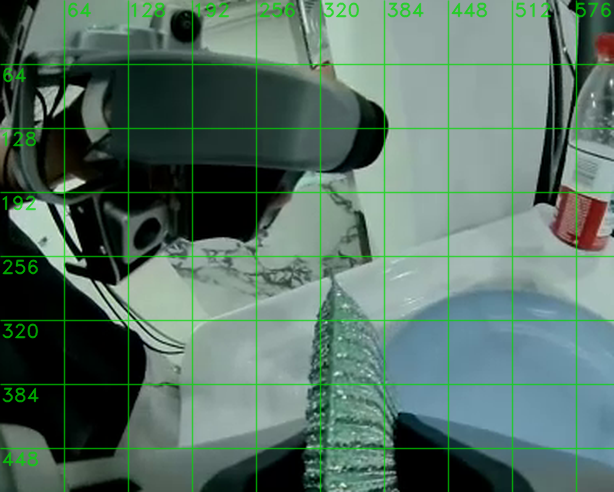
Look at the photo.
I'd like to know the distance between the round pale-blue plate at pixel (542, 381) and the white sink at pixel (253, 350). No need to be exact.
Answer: Approx. 0.24 m
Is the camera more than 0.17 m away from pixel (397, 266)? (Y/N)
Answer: Y
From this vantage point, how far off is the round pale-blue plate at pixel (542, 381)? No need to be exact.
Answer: Approx. 0.10 m
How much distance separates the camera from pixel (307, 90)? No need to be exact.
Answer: Approx. 0.05 m
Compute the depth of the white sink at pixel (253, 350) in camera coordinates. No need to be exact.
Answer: Approx. 0.20 m
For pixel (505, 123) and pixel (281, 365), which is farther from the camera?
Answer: Pixel (505, 123)
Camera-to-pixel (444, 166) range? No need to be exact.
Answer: Approx. 0.26 m
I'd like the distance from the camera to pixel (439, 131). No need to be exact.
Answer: Approx. 0.24 m
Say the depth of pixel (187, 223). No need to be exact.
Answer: Approx. 0.14 m
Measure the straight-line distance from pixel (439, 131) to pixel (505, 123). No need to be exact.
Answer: Approx. 0.11 m
